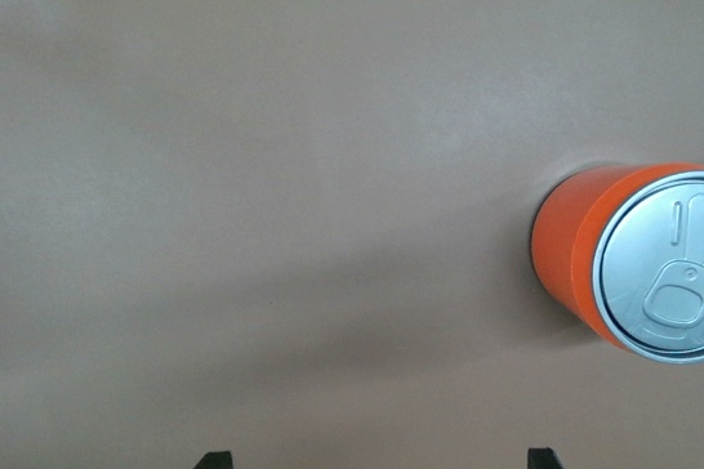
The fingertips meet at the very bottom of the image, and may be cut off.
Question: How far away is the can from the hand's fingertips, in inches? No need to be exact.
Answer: 14 inches

